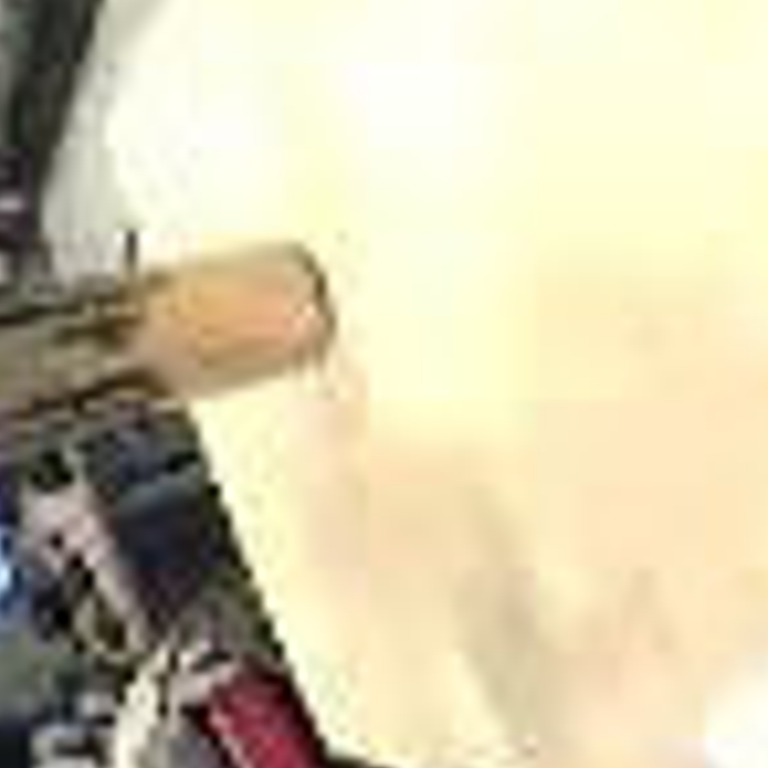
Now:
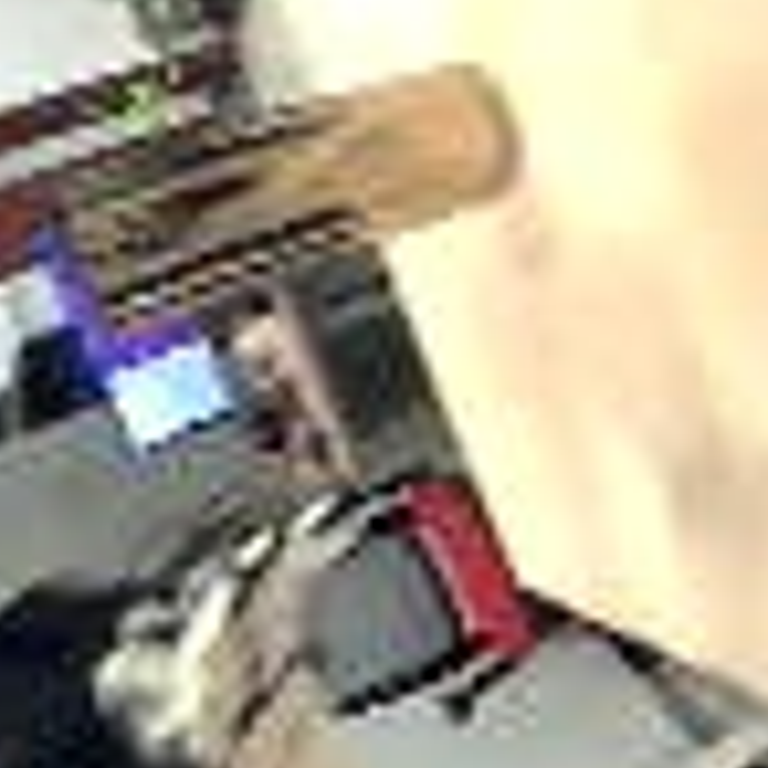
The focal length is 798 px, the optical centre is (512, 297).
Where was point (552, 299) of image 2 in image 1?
[373, 467]
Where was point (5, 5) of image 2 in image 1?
out of view
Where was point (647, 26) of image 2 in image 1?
[458, 219]
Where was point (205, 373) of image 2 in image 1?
out of view
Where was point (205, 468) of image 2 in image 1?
out of view
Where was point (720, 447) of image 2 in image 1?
[538, 612]
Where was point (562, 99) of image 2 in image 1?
[382, 279]
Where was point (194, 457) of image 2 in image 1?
out of view
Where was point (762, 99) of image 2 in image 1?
[556, 283]
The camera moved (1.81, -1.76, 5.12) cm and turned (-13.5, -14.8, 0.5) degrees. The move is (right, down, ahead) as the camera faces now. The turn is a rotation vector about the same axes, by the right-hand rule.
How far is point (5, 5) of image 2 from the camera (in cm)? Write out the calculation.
Same point in image 1: out of view, so can't triangulate
Estimated depth ≈ 372.5 cm
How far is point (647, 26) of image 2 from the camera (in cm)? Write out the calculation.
Same point in image 1: (458, 219)
Lens distortion: too large to triangulate
Estimated depth ≈ 38.8 cm
